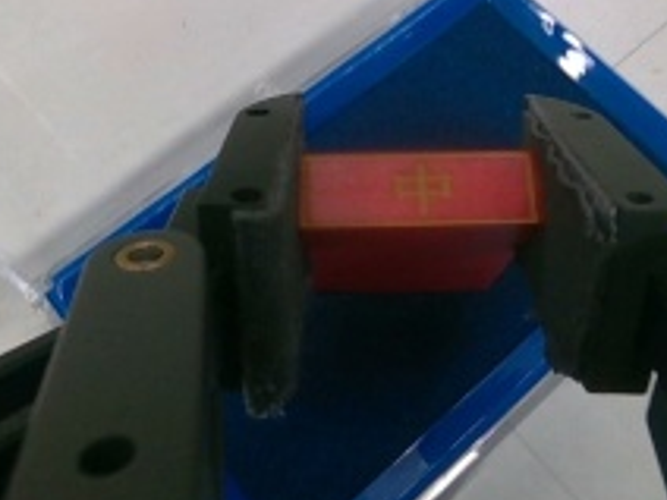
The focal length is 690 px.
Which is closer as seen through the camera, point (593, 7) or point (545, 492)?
point (545, 492)

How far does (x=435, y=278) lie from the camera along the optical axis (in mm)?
110

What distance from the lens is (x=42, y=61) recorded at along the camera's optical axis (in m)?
0.18

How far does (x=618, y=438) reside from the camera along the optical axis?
0.15m

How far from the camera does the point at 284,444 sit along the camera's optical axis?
0.14 metres

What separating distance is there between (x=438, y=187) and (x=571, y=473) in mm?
90

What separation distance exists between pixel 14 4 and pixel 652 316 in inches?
7.22

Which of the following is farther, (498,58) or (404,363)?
(498,58)

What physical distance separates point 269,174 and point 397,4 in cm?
12.0

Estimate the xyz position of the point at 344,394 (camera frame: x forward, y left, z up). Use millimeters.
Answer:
(140, -2, -29)

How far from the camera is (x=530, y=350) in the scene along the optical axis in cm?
14.0

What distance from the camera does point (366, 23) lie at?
18.4 cm

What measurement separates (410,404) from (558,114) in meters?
0.07

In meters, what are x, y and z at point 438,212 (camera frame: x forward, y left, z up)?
(0.086, -0.013, 0.005)

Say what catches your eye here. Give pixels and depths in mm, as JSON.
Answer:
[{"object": "open blue case", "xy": [652, 127], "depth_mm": 154}, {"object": "red block", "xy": [420, 218], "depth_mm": 86}]

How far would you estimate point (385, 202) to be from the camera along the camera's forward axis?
87 millimetres

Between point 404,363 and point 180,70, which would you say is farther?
point 180,70

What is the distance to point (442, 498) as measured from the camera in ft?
0.48
